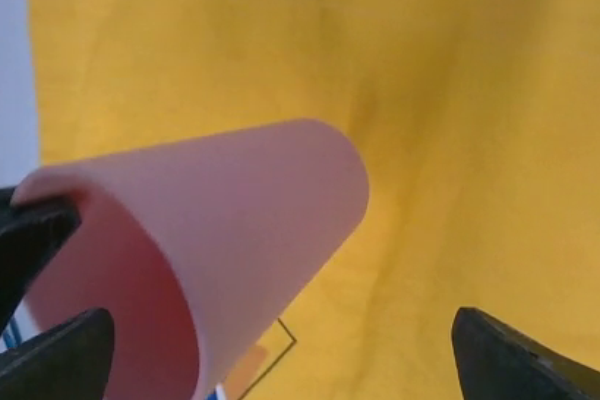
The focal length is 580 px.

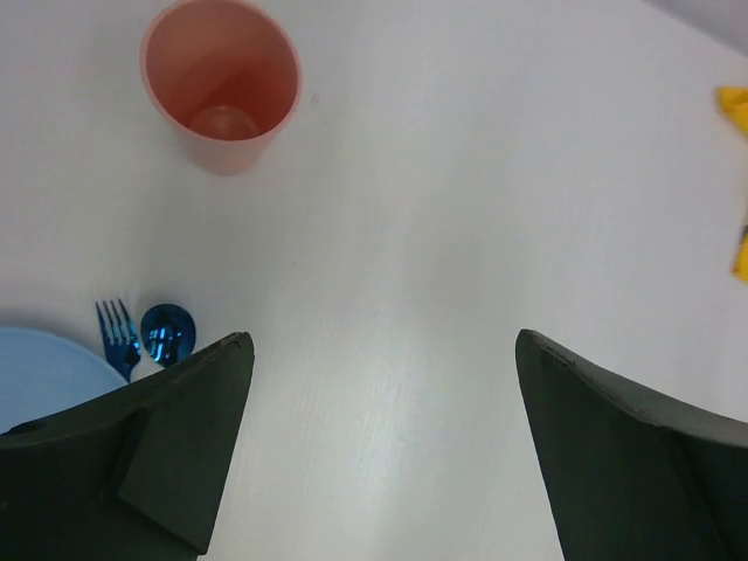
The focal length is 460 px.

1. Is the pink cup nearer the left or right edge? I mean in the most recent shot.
Left
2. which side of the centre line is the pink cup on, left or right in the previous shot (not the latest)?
Left
